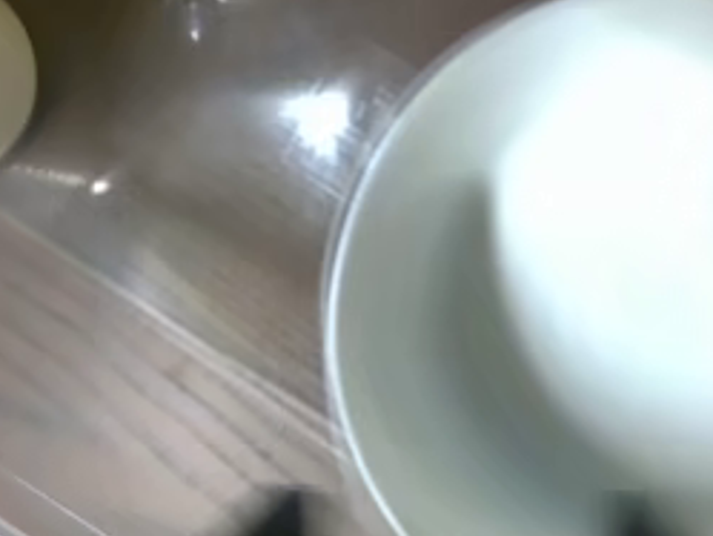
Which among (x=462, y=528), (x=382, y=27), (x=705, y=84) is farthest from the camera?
(x=382, y=27)

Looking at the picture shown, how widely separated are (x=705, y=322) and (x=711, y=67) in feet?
0.16

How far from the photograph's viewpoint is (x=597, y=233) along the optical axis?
0.18 meters

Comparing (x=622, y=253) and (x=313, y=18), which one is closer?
(x=622, y=253)

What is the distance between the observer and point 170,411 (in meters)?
0.28

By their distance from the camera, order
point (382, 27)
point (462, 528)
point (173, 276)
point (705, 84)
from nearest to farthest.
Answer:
point (705, 84) < point (462, 528) < point (382, 27) < point (173, 276)

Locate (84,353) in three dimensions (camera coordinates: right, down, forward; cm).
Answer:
(-7.9, 2.5, 28.4)

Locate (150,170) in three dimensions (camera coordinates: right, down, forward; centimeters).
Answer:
(-5.7, -2.8, 27.0)

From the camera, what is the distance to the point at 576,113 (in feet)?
0.58

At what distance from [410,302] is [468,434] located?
30 mm

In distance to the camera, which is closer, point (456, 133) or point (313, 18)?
point (456, 133)

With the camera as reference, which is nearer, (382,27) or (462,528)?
(462,528)

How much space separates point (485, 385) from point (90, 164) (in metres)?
0.14

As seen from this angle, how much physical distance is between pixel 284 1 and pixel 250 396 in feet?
0.37

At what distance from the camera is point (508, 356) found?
7.54 inches

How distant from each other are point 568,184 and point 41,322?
173 mm

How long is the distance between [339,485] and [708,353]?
0.418 ft

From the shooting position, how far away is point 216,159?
0.27 metres

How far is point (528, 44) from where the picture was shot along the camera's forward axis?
175mm

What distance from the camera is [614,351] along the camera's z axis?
185mm

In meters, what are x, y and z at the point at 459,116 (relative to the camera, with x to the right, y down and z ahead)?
(0.021, -0.030, 0.183)

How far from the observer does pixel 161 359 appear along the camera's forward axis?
27.9cm

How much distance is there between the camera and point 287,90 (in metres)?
0.26
